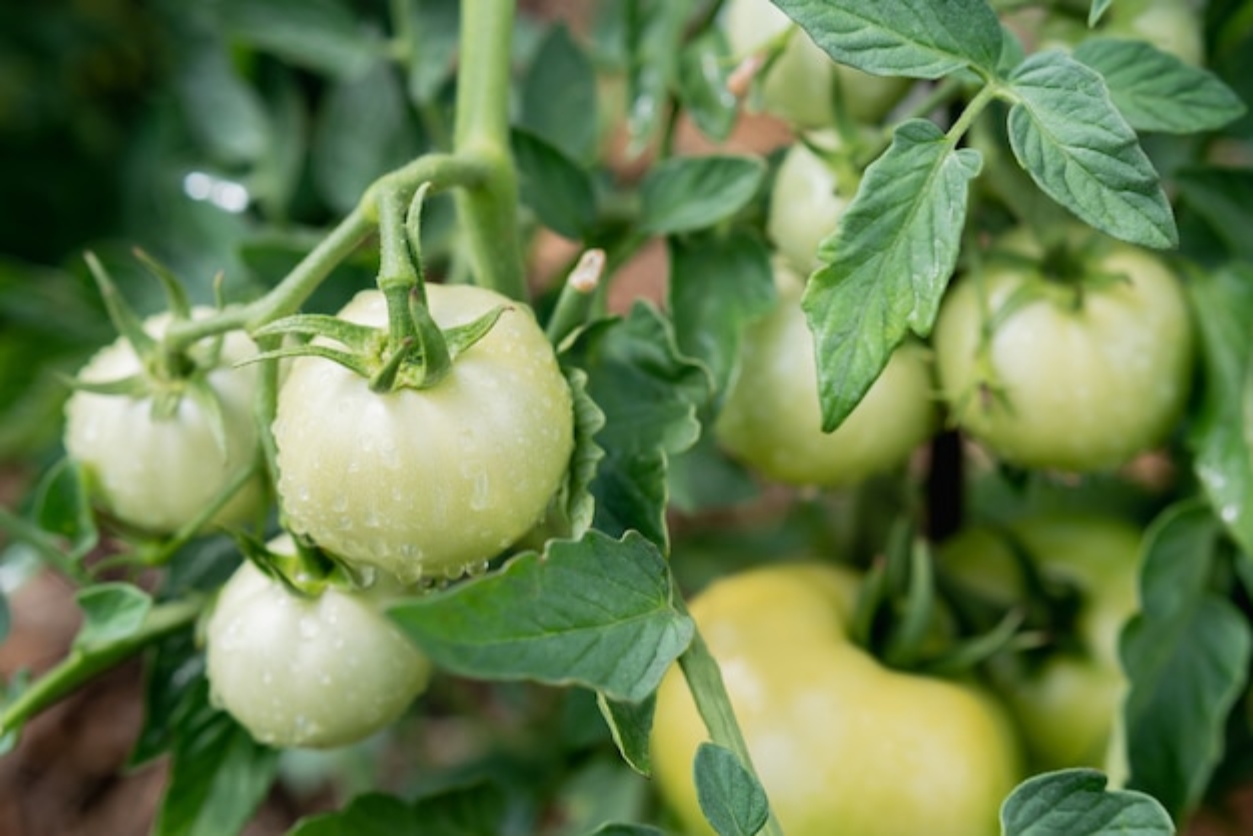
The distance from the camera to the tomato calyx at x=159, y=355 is 0.521 metres.
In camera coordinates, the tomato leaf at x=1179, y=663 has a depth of 0.608 metres.
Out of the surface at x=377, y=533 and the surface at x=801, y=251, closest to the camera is the surface at x=377, y=533.
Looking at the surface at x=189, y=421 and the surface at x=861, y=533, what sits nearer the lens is the surface at x=189, y=421.
